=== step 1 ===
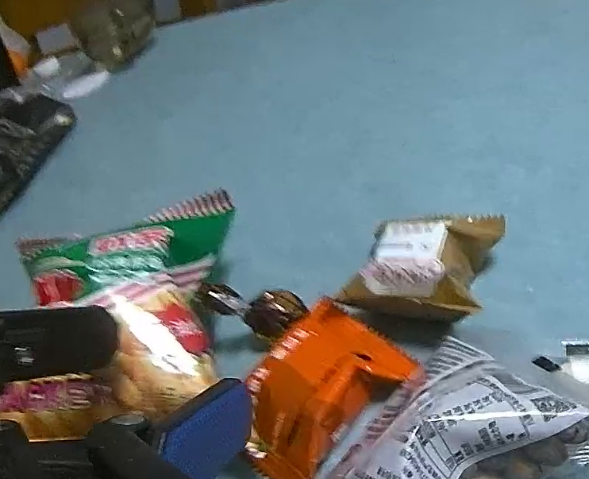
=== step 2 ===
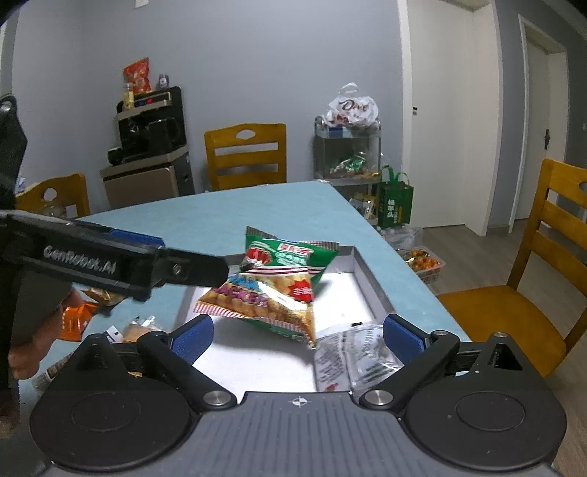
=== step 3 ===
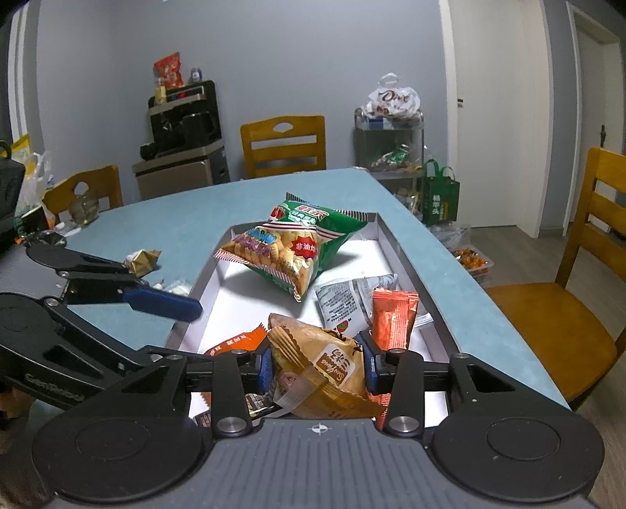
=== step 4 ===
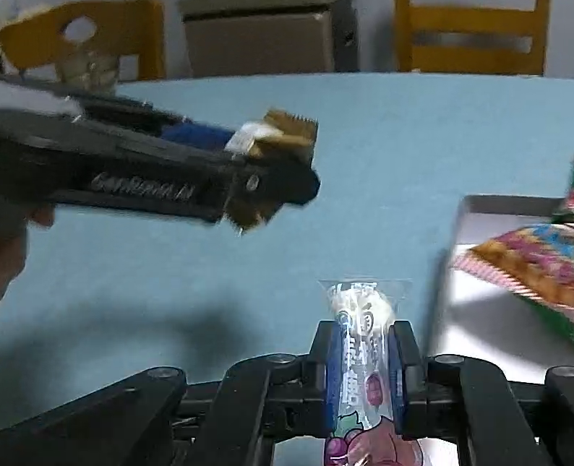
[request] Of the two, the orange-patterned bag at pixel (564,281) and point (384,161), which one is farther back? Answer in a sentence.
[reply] Point (384,161) is further.
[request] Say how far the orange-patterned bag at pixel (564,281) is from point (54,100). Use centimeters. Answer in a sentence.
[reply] I get 24.5 cm.
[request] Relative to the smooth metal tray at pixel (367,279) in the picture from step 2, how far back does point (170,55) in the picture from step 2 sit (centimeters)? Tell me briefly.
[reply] Roughly 83.0 cm farther from the camera.
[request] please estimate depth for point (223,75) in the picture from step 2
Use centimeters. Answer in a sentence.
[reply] It's 123.1 cm away.
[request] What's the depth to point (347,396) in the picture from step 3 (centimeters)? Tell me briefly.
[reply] Estimated at 10.9 cm.
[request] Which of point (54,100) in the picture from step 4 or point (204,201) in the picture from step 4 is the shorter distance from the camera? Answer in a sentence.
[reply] Point (204,201) in the picture from step 4 is closest.
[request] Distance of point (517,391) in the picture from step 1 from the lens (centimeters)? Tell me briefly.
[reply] Roughly 15.9 cm.
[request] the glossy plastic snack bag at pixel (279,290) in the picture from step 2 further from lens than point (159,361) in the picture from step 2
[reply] yes
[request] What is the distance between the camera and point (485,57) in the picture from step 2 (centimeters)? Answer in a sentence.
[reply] That's 131.1 cm.
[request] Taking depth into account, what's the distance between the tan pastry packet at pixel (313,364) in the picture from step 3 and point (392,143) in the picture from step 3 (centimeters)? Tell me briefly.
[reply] Approximately 154.7 cm.
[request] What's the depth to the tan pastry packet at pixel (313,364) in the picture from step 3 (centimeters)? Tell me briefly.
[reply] Close to 10.9 cm.
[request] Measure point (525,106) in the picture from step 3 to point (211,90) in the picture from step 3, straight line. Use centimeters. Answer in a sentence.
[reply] I'd say 208.7 cm.
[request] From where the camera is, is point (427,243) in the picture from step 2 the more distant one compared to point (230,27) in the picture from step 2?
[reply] yes
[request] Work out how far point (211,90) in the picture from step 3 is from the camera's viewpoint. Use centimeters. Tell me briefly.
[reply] Somewhere near 124.4 cm.
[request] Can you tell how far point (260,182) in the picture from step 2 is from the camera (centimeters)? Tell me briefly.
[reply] Close to 138.0 cm.
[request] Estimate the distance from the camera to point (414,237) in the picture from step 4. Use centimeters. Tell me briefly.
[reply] Maybe 37.0 cm.
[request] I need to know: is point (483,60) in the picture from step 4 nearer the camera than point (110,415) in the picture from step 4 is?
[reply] no
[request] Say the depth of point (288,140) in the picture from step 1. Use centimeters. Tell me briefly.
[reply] Approximately 38.6 cm.
